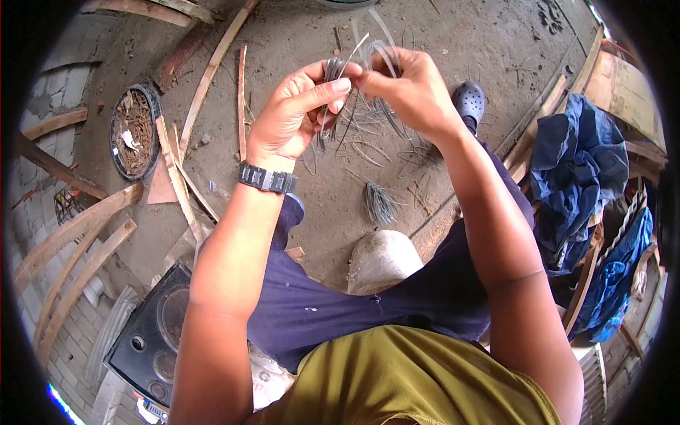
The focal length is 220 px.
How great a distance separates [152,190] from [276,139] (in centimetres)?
105.7

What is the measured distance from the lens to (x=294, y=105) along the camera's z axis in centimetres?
18.9

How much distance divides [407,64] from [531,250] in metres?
0.276

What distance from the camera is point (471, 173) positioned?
0.689 feet

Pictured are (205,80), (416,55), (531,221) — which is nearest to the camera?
(416,55)

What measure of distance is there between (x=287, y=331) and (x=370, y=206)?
0.554 metres

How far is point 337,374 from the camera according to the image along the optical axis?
0.738 feet

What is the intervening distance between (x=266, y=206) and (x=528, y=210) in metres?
0.420

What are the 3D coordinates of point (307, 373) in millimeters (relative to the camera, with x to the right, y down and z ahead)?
(-43, 201, 226)

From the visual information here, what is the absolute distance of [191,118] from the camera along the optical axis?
0.654 meters

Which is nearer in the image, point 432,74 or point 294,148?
point 432,74

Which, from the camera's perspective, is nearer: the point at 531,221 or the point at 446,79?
the point at 531,221

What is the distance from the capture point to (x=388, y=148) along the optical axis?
0.724 m

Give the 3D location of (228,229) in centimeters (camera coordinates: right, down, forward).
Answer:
(-13.3, 1.4, 23.3)

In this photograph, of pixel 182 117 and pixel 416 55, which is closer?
pixel 416 55

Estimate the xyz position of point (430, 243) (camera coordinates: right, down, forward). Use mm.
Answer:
(381, 113, 877)

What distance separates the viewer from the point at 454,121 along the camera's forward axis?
18.8 cm

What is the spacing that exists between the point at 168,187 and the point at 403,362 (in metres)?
1.092

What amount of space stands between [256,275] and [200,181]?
2.452 feet

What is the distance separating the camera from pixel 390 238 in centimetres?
78.7

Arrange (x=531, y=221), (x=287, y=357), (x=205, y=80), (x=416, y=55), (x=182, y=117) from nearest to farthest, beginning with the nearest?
(x=416, y=55) < (x=531, y=221) < (x=287, y=357) < (x=205, y=80) < (x=182, y=117)

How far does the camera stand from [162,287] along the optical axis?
30.79 inches

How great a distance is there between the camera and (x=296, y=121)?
204 millimetres
